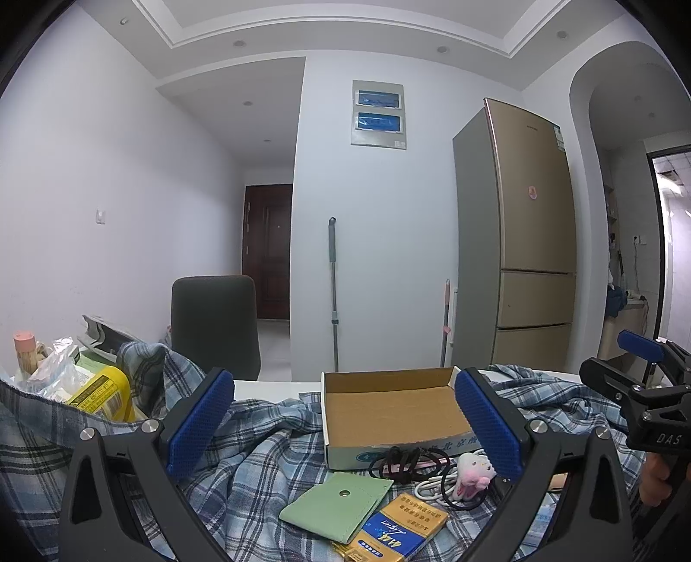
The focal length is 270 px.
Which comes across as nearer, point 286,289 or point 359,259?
point 359,259

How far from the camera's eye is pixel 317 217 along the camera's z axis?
1.414m

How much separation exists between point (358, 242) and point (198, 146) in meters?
2.287

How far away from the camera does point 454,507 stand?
172mm

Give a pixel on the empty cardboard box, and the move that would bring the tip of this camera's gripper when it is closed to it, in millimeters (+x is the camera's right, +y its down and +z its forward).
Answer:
[391,411], offset (71, 149, 245)

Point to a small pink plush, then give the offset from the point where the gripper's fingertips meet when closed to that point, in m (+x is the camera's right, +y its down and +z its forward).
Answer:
(473, 474), offset (0.121, 0.136, 0.054)

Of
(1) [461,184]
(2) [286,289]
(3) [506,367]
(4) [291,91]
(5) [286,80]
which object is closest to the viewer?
(3) [506,367]

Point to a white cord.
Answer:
(436, 486)

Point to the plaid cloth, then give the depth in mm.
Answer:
(259, 437), 266 mm

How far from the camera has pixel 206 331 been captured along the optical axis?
0.937 meters

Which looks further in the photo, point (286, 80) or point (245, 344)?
point (286, 80)

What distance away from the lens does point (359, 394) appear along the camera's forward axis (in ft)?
1.393

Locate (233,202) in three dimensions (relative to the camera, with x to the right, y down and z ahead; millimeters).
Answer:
(-1655, -1316, 3531)

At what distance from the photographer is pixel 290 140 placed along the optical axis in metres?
2.888

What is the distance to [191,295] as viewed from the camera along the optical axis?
882 millimetres

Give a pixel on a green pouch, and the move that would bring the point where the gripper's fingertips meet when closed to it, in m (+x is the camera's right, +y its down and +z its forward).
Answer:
(339, 504), offset (-0.005, 0.158, 0.054)

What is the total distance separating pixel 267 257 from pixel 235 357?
3165 millimetres

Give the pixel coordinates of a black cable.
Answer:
[404,465]

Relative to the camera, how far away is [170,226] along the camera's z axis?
2006mm

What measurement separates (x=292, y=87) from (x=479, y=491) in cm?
254.6

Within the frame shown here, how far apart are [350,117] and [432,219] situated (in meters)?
0.793

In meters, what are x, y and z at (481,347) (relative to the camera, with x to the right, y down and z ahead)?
(0.657, 0.266, 1.139)

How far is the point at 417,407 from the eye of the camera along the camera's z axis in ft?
1.257
